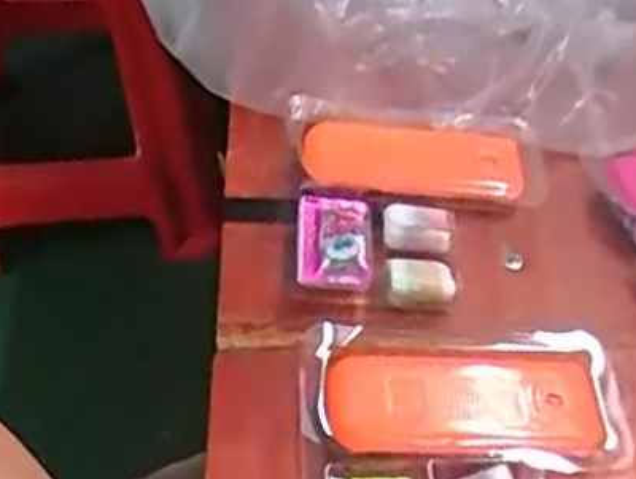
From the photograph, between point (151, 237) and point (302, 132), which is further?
point (151, 237)

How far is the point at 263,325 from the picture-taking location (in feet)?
1.403

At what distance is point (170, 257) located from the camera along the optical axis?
1.266m

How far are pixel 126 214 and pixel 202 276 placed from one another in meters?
0.124

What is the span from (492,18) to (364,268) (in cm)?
15.8

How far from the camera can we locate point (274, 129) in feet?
1.658

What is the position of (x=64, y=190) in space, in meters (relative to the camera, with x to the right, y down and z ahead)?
(-0.307, -0.059, 1.239)

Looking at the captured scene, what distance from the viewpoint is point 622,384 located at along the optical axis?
1.311 feet

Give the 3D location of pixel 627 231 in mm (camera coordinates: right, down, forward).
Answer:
(144, -4, 459)

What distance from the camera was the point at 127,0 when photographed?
1.081 m

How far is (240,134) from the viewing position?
1.676ft

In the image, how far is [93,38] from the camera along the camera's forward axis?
126.5 centimetres

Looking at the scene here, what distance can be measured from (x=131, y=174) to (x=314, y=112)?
0.770m

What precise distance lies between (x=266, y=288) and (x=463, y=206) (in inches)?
4.18

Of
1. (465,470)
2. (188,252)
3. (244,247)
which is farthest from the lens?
(188,252)

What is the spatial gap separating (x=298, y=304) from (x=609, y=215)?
0.156 m

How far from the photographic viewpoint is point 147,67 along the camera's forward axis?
112.6cm

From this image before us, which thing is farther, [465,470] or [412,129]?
[412,129]

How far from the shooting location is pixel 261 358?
1.357ft

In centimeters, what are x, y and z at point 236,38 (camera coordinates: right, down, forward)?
(-4.2, -10.4, 53.2)

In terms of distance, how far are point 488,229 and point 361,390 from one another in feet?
0.403

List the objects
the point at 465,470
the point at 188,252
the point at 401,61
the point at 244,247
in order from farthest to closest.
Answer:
1. the point at 188,252
2. the point at 401,61
3. the point at 244,247
4. the point at 465,470

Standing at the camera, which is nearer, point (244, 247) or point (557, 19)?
point (244, 247)
